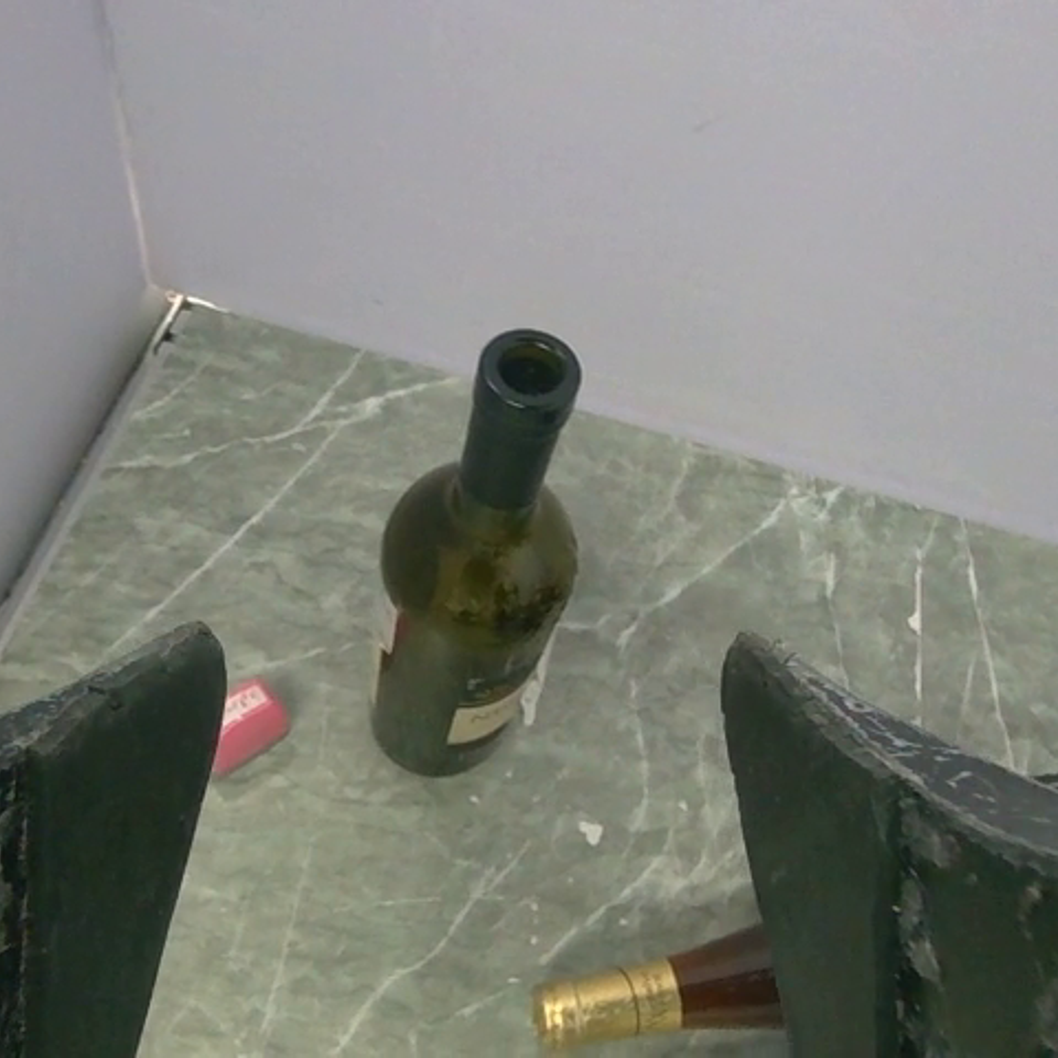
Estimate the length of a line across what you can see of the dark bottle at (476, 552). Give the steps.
Real size ≈ 7.0 cm
Edges: (382, 546), (575, 559)
Apparent size = √((575 − 382)² + (559 − 546)²) = 193 px
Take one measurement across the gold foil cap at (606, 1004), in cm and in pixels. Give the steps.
Real size ≈ 6.3 cm
Edges: (535, 1016), (678, 993)
Apparent size = √((678 − 535)² + (1016 − 993)²) = 145 px
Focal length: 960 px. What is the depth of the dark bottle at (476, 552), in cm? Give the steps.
Depth = focal length × real size ÷ apparent size = 960 × 7.0 ÷ 193 = 34.8 cm
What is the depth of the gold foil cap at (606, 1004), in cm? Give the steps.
Depth = focal length × real size ÷ apparent size = 960 × 6.3 ÷ 145 = 41.7 cm
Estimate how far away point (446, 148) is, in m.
0.510
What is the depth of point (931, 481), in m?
0.628
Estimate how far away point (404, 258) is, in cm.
57.6
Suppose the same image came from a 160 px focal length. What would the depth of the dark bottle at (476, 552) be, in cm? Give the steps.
Depth = focal length × real size ÷ apparent size = 160 × 7.0 ÷ 193 = 5.8 cm
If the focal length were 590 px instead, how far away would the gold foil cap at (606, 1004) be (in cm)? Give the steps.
Depth = focal length × real size ÷ apparent size = 590 × 6.3 ÷ 145 = 25.6 cm
